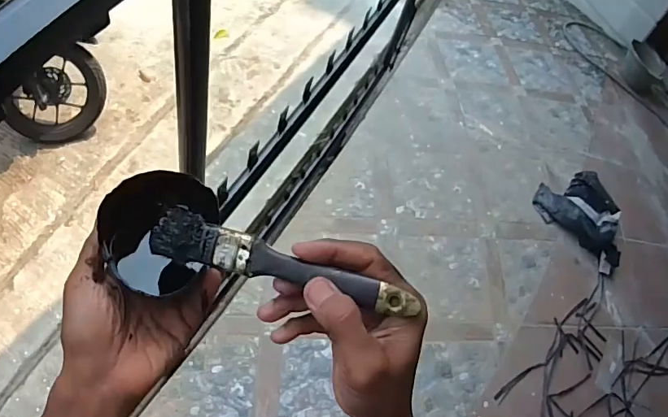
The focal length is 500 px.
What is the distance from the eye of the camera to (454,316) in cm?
155.2

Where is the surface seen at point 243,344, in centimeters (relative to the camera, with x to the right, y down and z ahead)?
(-26.4, 41.2, 146.4)

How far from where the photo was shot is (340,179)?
6.098 ft

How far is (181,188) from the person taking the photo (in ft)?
1.08

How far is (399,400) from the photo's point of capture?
0.974ft

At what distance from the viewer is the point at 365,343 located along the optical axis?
10.93 inches

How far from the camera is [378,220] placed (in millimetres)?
1754

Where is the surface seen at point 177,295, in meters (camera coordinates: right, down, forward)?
(-0.111, 0.062, 0.340)

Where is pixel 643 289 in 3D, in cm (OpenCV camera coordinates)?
(127.6, 26.9, 170.9)

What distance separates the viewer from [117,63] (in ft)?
6.58

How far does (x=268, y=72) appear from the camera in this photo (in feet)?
7.00

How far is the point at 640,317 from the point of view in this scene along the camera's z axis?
5.445 feet
